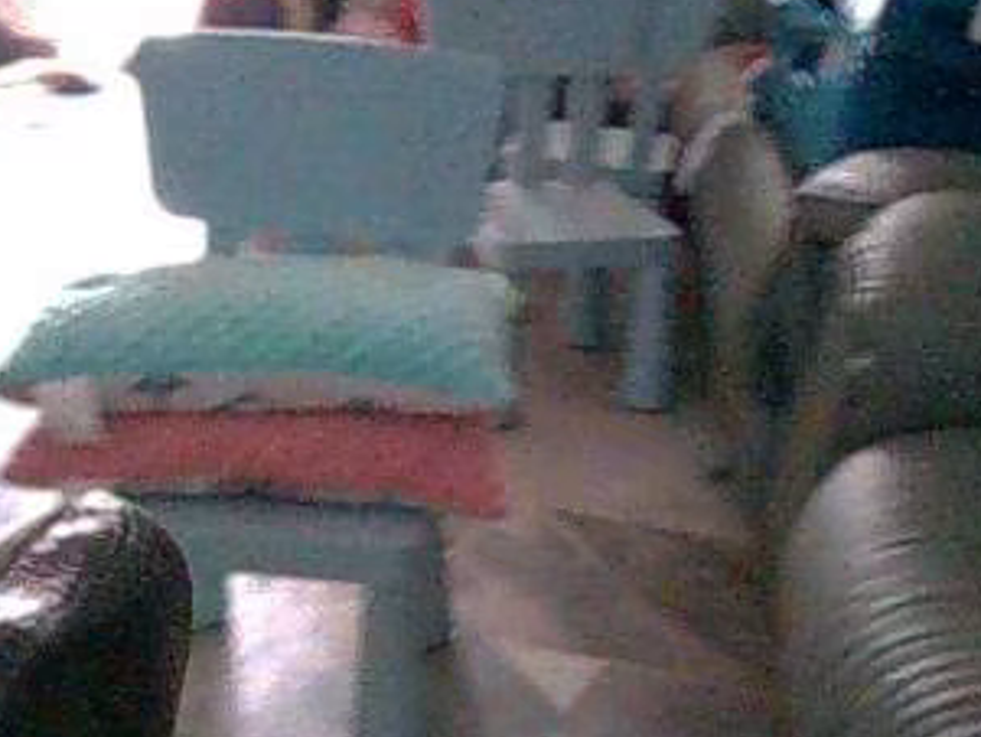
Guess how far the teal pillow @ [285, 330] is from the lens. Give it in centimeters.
about 112.4 centimeters
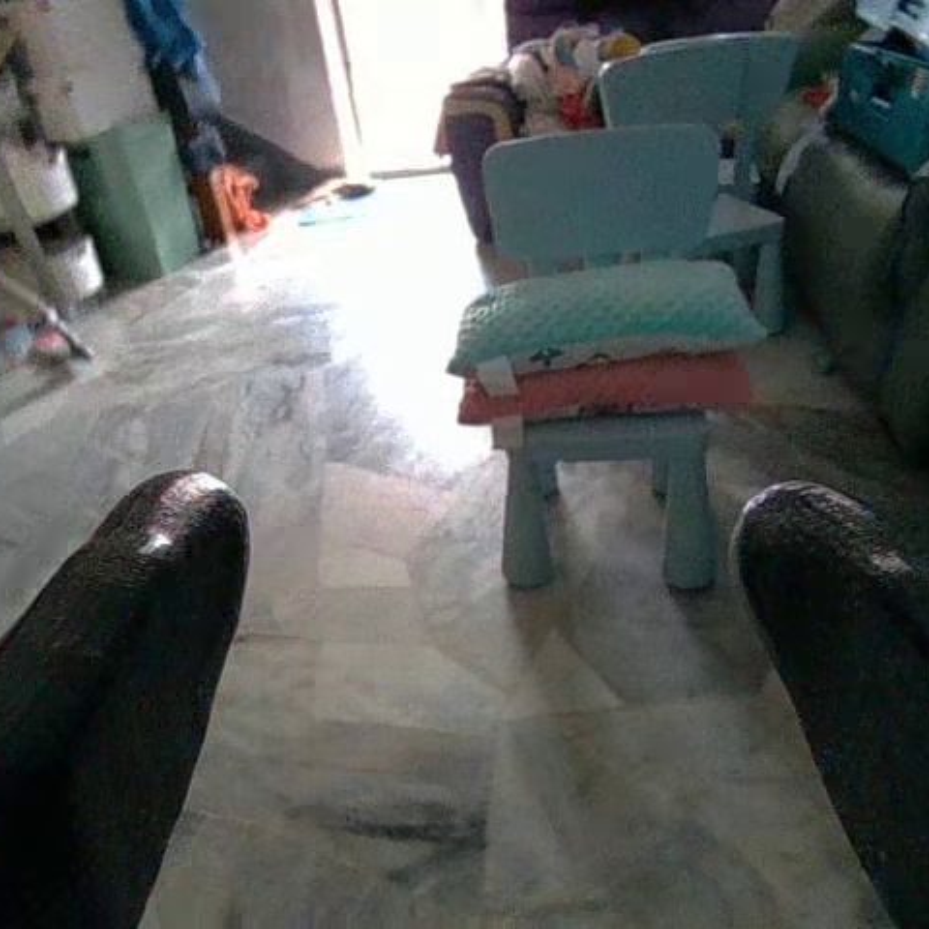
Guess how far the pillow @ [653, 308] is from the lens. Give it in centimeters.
about 110.8 centimeters
